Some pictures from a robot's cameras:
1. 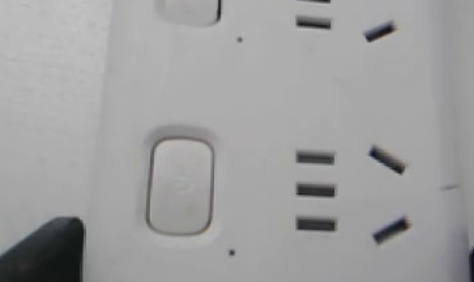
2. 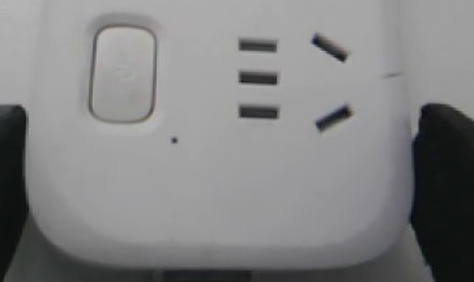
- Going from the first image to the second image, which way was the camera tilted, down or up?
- Down.
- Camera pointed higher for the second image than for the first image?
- No.
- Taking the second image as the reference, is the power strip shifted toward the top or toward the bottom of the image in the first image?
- Toward the bottom.
